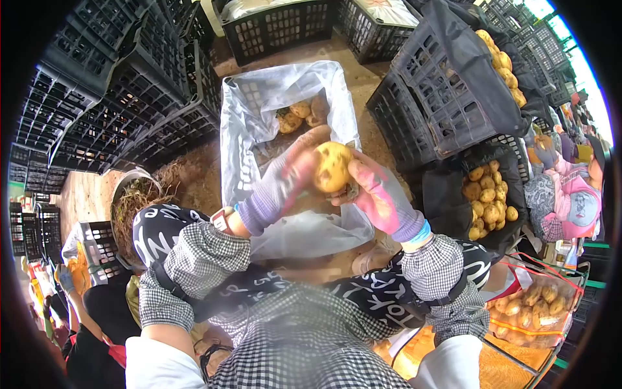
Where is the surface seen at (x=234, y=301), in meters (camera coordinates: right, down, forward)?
(-0.170, 0.217, 0.357)

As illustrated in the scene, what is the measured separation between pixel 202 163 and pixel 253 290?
1.897ft

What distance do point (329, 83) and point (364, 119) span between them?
0.328 metres

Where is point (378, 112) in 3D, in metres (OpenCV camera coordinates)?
(0.264, -0.361, 0.750)

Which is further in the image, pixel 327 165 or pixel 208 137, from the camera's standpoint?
pixel 208 137

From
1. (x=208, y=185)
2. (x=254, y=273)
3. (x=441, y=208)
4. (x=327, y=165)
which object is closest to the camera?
(x=327, y=165)

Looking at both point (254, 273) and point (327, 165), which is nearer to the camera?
point (327, 165)

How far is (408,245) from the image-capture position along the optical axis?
26.9 cm

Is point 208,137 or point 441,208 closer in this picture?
point 441,208

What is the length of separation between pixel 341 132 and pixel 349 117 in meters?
0.050

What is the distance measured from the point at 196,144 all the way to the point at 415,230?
832 mm

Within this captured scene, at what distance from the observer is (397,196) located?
25.6 cm

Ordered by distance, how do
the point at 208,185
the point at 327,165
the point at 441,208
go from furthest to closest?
the point at 208,185 > the point at 441,208 > the point at 327,165

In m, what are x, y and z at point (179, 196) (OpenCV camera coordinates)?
(-0.590, -0.008, 0.729)

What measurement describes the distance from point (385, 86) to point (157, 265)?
0.811 meters

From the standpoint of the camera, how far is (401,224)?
0.833 feet

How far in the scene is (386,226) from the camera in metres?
0.274

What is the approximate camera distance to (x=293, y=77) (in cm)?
50.9

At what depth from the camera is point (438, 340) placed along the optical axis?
0.229 m

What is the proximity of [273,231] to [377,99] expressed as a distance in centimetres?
63.1

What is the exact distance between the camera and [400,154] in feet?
2.339

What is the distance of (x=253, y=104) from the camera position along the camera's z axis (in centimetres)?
63.8

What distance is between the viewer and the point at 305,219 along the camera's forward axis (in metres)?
0.601
